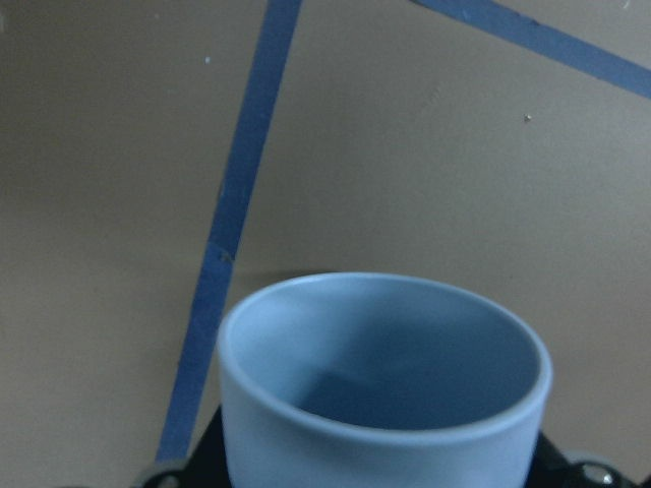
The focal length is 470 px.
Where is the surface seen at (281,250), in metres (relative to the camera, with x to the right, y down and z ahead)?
(-0.015, 0.002, 0.159)

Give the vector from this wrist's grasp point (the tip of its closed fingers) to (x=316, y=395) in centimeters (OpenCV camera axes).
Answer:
(-1.6, -0.7, 0.0)

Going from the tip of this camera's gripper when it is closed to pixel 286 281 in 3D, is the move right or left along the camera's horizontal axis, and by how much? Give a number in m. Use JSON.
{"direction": "left", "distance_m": 0.026}

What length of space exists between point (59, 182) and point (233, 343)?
7.0 centimetres

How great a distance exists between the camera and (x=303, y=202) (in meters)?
0.16

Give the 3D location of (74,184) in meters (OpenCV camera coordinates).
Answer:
(-0.075, -0.018, 0.140)

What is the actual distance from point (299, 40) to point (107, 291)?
9.9 cm

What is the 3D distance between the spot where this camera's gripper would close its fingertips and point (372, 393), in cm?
0.8

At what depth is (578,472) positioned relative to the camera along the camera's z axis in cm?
11.1

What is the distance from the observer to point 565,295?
0.622ft

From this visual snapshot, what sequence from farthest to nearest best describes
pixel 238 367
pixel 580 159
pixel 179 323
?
pixel 580 159 → pixel 179 323 → pixel 238 367

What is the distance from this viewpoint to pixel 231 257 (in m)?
0.15

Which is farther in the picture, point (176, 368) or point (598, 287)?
point (598, 287)

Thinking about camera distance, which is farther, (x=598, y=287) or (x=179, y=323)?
(x=598, y=287)

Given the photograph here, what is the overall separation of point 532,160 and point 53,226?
163 mm

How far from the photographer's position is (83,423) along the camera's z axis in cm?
15.4

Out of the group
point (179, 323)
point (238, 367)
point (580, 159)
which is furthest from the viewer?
point (580, 159)

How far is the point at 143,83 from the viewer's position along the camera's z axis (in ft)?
0.46

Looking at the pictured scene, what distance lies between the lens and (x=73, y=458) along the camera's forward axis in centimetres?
15.6

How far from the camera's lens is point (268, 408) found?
112 millimetres

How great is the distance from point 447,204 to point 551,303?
0.207 ft

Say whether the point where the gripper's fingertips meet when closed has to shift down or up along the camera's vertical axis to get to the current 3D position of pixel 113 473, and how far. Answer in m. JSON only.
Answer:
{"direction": "down", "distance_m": 0.019}

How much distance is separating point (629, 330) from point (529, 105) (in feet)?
0.35

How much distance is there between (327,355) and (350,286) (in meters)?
0.03

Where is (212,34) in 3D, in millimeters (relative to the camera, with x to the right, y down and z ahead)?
(-34, -63, 141)

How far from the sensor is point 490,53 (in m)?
0.16
